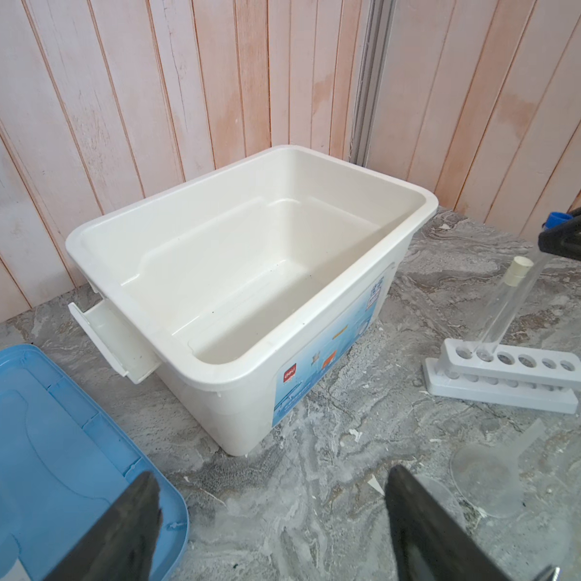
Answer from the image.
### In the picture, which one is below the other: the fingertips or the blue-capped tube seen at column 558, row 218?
The fingertips appear below the blue-capped tube seen at column 558, row 218 in the picture.

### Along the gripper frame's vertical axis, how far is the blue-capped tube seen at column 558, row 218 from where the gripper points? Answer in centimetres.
You'd move 2.4 cm up.

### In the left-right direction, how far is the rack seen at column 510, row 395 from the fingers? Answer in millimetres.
Something like 268 mm to the right.

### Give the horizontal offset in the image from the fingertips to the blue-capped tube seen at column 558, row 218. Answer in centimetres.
My estimate is 23.9 cm to the right.

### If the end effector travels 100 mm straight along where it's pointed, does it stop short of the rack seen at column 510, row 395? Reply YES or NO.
YES

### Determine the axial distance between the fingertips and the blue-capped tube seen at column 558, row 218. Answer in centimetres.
Looks like 20.2 cm.

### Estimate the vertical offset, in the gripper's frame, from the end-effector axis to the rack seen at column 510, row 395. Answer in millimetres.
Shift 162 mm down.

